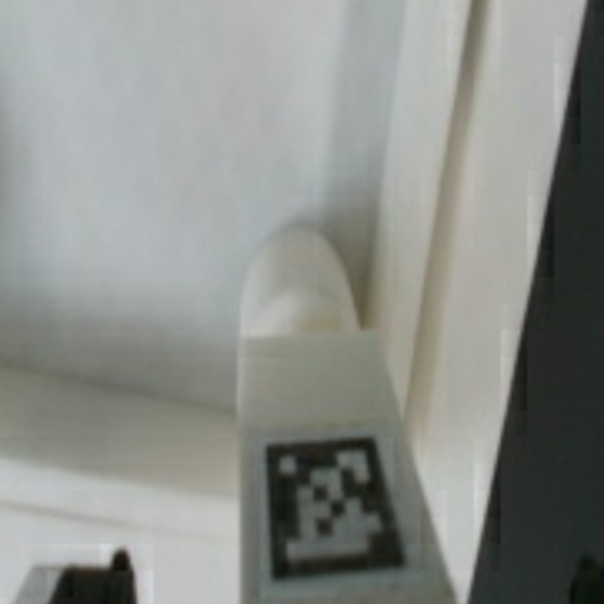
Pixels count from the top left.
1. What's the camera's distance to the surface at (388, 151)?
About 141 millimeters
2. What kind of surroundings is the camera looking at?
It is looking at a pale, flat panel bordered by off-white raised edges, with a dark area off to the right.
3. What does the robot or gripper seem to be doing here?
It seems to be near or reaching for a pale object with a rounded end, possibly a handle, though the exact task isn't clear.
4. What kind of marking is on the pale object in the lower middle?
It has a black-and-white square-patterned marker that looks like a fiducial tag.
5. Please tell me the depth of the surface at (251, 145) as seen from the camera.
About 139 millimeters
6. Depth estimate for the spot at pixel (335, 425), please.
About 93 millimeters
